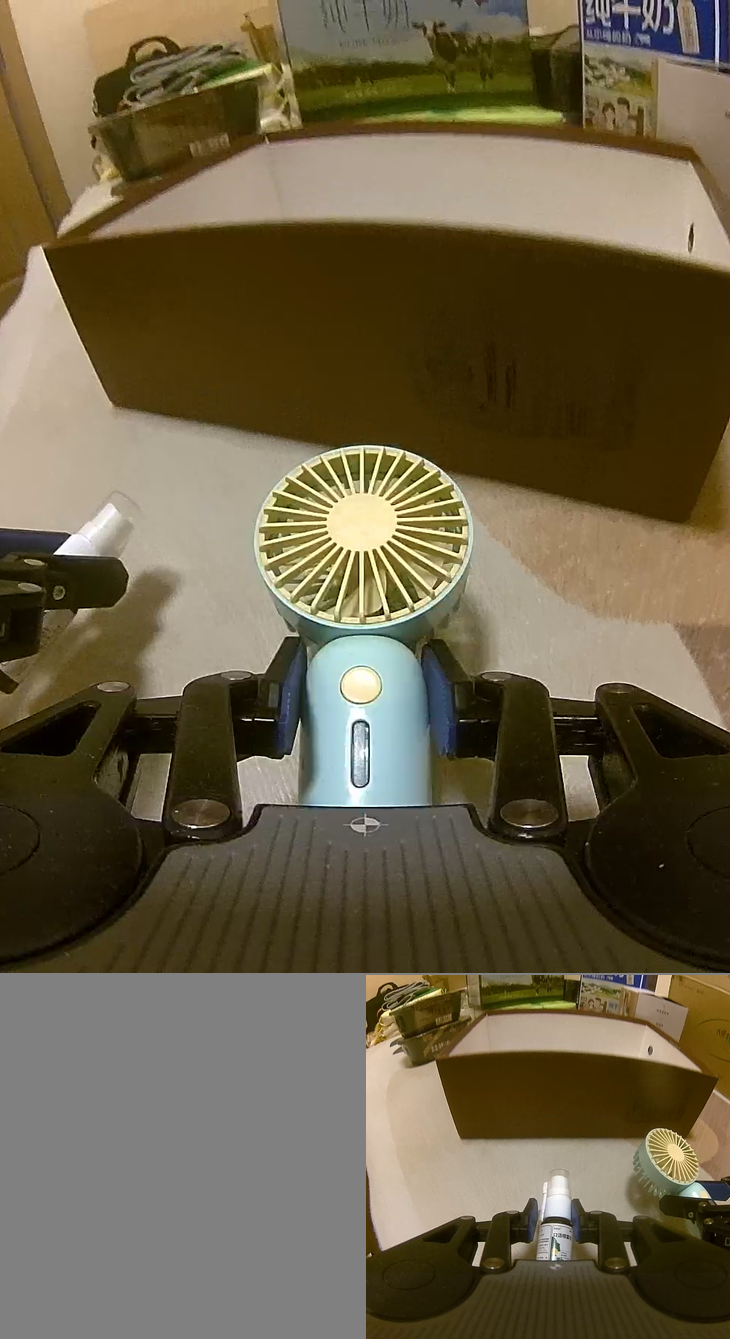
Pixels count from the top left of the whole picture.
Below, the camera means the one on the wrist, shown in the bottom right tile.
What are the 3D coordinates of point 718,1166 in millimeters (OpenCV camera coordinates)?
(268, 16, 249)

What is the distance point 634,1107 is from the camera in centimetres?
23.2

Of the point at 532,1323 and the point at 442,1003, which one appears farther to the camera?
the point at 442,1003

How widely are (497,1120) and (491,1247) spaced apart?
190 mm

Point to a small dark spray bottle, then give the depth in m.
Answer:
(557,1227), 0.126 m

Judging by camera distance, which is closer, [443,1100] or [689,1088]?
[689,1088]

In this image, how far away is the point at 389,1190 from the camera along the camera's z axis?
0.696 ft

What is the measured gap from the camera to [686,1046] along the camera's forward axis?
418mm

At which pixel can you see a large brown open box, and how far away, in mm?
(575, 1095), 217 mm

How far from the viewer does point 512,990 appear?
42.4 centimetres

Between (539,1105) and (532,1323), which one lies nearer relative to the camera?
(532,1323)

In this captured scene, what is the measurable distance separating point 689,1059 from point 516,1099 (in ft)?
0.886

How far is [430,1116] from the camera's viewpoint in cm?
29.6

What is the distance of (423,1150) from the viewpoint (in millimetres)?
254

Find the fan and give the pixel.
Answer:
[667, 1163]

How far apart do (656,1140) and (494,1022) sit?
1.223 feet

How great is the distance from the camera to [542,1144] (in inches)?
10.44

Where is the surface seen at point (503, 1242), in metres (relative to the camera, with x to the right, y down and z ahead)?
(-0.018, 0.034, 0.077)

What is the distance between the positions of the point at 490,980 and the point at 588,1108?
1.485 ft

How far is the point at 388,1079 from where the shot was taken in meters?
0.392
